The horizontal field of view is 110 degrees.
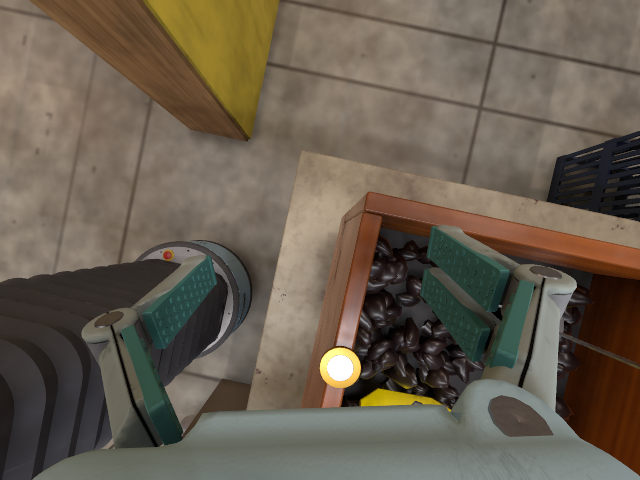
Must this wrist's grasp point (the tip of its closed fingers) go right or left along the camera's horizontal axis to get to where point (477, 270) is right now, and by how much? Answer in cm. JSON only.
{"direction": "right", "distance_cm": 6.2}

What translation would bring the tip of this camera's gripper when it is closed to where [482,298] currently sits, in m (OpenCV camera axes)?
(0.062, 0.008, -0.044)

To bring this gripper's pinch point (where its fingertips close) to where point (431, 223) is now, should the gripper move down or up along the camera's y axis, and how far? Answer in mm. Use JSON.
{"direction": "up", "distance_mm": 26}

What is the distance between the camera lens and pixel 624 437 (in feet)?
0.649

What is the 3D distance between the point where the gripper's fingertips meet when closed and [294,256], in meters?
0.317

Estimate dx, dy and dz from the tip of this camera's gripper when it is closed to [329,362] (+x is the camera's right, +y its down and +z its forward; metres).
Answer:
(0.006, 0.067, 0.021)

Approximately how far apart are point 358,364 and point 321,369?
0.98 inches

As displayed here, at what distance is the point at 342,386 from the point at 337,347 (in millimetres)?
26

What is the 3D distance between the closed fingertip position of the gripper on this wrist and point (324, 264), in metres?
0.314

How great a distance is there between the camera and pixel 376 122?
3.762 feet

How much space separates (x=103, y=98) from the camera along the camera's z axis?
45.73 inches

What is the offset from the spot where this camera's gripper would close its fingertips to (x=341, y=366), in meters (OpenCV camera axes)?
(0.014, 0.070, 0.021)

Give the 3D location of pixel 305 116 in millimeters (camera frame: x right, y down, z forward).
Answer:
(-74, -630, 1151)

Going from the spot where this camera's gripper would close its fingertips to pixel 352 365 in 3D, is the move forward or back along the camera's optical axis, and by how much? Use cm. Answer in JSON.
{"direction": "forward", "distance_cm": 2.1}

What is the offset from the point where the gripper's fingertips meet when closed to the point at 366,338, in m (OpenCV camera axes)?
(0.047, 0.084, 0.096)

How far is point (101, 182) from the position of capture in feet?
3.838

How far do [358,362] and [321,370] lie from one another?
0.025 m

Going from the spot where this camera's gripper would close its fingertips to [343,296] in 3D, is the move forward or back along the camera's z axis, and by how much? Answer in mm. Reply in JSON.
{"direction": "forward", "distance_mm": 28}

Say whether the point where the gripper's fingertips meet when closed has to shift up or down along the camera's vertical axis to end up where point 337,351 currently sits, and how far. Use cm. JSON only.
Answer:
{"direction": "down", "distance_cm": 6.0}

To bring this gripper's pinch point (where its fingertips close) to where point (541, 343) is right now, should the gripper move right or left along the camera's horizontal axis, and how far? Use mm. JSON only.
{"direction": "right", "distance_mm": 51}
